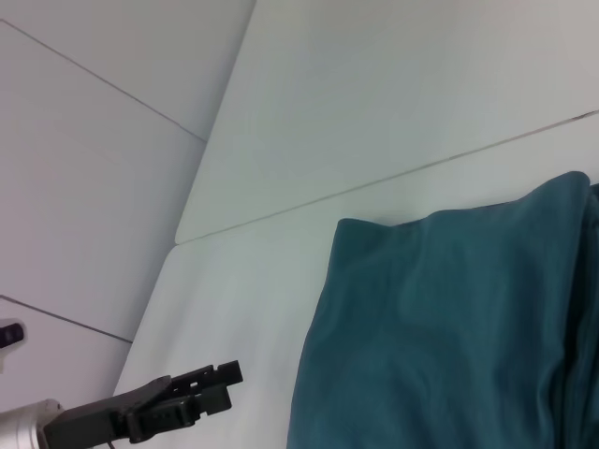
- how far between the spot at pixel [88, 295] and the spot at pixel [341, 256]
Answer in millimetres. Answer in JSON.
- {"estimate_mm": 542}
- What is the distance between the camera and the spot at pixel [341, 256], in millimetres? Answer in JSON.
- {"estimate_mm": 548}
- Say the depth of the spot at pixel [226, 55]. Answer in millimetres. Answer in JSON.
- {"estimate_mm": 1104}
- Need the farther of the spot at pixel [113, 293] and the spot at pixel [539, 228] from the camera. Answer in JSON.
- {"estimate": "spot at pixel [113, 293]"}
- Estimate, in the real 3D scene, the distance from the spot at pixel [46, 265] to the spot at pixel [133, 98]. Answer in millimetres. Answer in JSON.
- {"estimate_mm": 321}
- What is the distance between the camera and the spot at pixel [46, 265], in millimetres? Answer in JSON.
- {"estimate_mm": 890}
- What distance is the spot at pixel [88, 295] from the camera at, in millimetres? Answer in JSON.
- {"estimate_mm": 921}
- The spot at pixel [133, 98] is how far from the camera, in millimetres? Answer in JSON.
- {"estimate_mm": 997}
